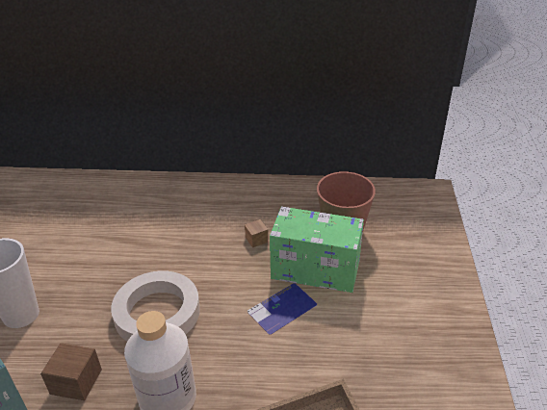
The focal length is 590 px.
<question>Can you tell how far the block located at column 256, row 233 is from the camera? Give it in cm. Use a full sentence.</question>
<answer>The photo places the block located at column 256, row 233 at a depth of 92.3 centimetres.</answer>
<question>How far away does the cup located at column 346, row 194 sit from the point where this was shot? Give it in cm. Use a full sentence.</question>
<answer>From the lens, the cup located at column 346, row 194 is about 95.6 centimetres away.</answer>
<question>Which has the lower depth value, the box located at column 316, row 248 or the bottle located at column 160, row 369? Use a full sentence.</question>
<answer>Weighing the box located at column 316, row 248 against the bottle located at column 160, row 369 for camera distance, the nearer is the bottle.</answer>
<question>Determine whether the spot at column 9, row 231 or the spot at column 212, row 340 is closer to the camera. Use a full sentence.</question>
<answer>Between the spot at column 212, row 340 and the spot at column 9, row 231, the nearer to the camera turns out to be the spot at column 212, row 340.</answer>
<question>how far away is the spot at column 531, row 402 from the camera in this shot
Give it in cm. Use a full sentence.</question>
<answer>Along the camera's viewing axis, the spot at column 531, row 402 is 164.4 centimetres out.</answer>
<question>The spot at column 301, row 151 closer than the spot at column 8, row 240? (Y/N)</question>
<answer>N.</answer>
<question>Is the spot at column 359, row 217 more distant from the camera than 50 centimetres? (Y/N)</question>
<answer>Y.</answer>
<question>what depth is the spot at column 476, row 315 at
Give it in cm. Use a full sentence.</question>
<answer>Relative to the camera, the spot at column 476, row 315 sits at a depth of 82.1 centimetres.</answer>
